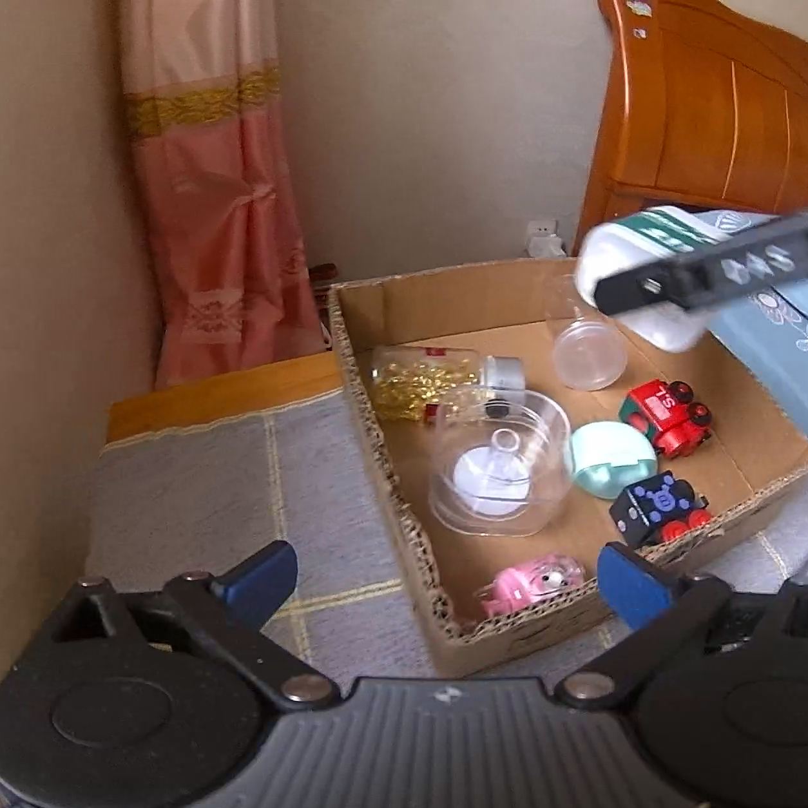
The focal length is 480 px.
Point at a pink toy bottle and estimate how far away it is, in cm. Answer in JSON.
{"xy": [530, 582], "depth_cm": 21.4}
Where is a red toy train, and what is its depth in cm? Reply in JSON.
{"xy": [666, 412], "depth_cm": 28.7}
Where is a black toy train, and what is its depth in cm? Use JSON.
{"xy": [659, 509], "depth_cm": 24.1}
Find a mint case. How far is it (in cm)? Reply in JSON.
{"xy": [610, 457], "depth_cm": 26.8}
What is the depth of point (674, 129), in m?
0.814
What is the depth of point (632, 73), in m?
0.721
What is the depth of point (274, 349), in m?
0.701
